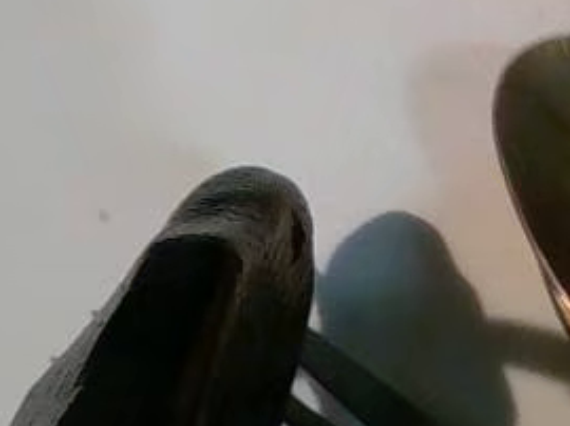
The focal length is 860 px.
How far is the spot at pixel [499, 319] away from the spot at pixel [520, 178]? Use millimetres. Return JSON.
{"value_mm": 20}
How much distance lies between the spot at pixel [442, 5] and the spot at pixel [98, 355], point to point? Use millimetres. Return JSON.
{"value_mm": 101}
As seen in the photo, which lies farther from the camera: the spot at pixel [554, 26] or the spot at pixel [70, 64]? Return JSON.
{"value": "spot at pixel [70, 64]"}
Let me know the depth of the spot at pixel [98, 355]. Use millimetres. Return JSON.
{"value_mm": 73}
